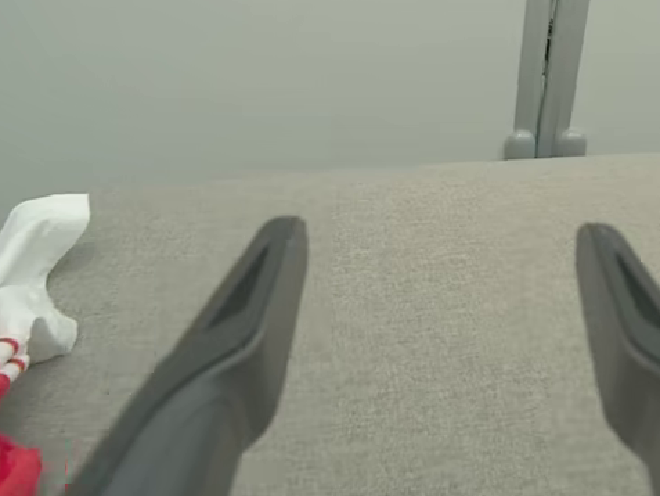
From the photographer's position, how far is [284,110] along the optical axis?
2.585 ft

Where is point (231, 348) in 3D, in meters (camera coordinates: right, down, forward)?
(-0.011, 0.011, 0.080)

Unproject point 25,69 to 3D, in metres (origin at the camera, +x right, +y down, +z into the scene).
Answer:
(-0.319, -0.189, 0.746)

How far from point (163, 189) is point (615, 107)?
596 millimetres

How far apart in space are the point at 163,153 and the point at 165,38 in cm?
13.5

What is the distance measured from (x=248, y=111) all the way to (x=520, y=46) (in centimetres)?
32.6

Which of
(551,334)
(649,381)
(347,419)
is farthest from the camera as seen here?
(551,334)

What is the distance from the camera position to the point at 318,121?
79.6 cm

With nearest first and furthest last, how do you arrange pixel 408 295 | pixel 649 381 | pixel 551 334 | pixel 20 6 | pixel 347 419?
pixel 649 381, pixel 347 419, pixel 551 334, pixel 408 295, pixel 20 6

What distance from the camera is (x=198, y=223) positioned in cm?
40.1

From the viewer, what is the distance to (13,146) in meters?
0.792

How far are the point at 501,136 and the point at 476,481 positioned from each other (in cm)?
64.4

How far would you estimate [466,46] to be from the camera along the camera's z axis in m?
0.756

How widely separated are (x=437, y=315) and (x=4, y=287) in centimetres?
19.2

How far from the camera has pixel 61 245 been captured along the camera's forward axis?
0.354 m

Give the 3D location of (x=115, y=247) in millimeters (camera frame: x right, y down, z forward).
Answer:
(-115, -1, 384)

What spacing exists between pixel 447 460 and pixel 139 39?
623mm

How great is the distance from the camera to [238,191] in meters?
0.436

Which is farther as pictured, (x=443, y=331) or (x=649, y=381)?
(x=443, y=331)

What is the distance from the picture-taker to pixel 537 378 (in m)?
0.275

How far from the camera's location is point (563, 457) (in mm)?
243

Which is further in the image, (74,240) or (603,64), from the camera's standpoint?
(603,64)

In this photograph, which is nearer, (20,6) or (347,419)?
(347,419)
